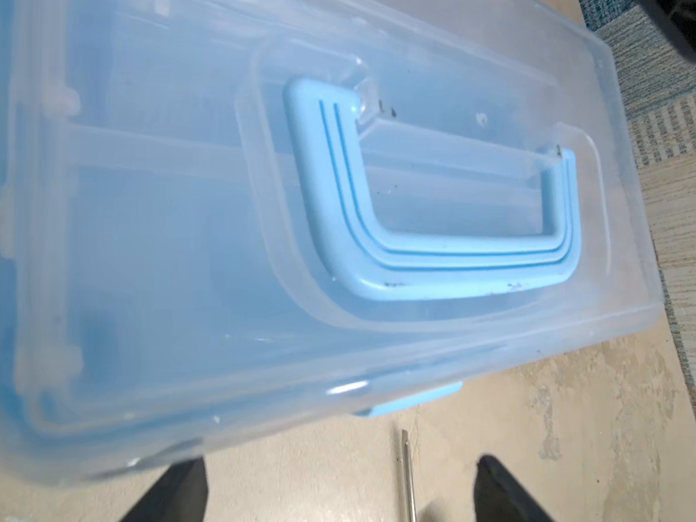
The point at (622, 43) and the blue handle at (435, 256) sit about 63 centimetres from each other.
The point at (348, 455) sits 23 centimetres from the camera.
For the blue handle at (435, 256) versus the point at (610, 19), closer to the camera is the blue handle at (435, 256).
Of the point at (685, 449) and the point at (578, 453), the one farther from the camera is the point at (685, 449).
The segment joining the point at (615, 413) and the point at (348, 455) has a length of 33 centimetres.
